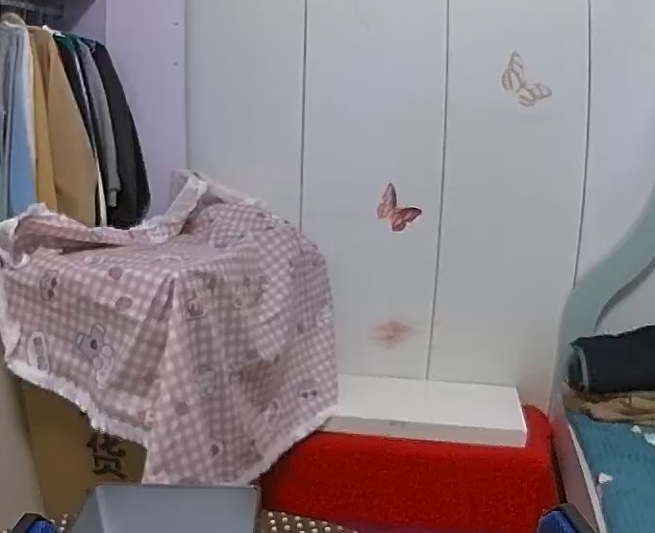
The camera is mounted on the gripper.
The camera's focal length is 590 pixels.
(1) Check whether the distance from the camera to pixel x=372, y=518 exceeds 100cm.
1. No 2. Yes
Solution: 2
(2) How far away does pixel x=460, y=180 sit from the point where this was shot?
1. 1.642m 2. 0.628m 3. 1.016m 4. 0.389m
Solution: 1
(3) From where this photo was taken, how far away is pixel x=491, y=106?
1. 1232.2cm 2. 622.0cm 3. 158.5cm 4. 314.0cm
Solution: 3
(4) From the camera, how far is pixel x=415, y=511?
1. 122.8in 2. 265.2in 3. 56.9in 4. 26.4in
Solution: 3
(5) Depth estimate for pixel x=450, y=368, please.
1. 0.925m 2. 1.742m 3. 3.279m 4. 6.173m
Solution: 2
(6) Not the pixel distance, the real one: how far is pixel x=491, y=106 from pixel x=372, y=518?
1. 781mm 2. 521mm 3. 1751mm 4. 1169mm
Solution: 4
